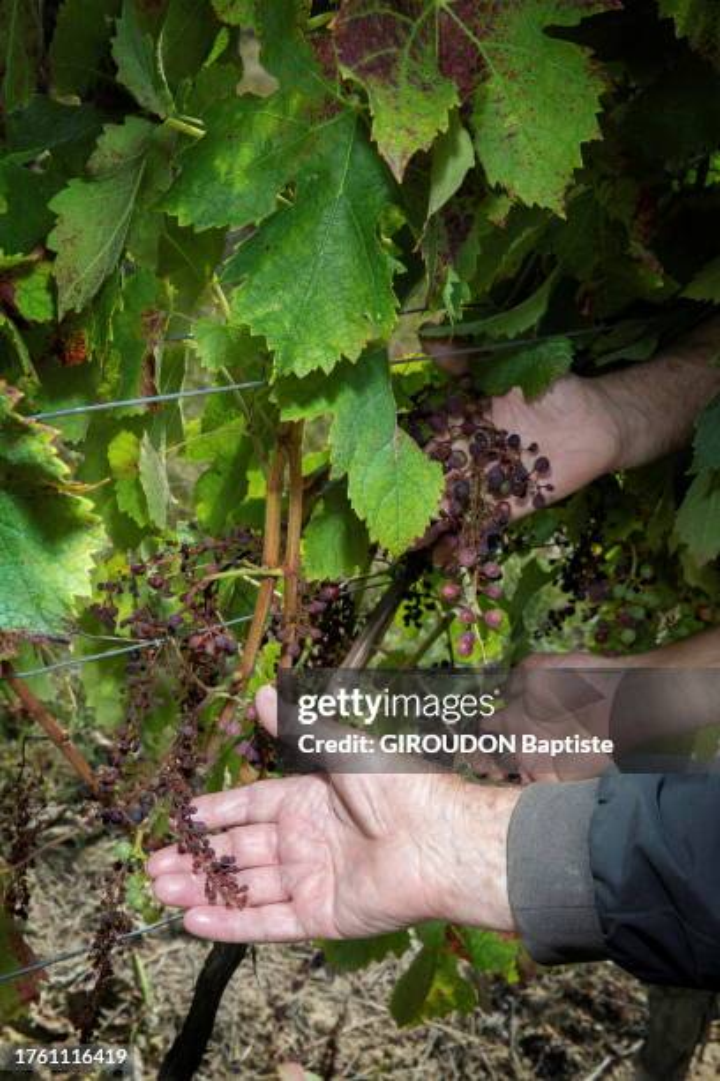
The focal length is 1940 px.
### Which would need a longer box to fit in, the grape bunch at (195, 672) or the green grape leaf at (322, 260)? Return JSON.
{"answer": "grape bunch"}

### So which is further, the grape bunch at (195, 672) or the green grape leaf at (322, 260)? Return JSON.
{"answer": "grape bunch"}

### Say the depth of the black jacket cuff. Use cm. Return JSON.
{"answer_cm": 108.3}

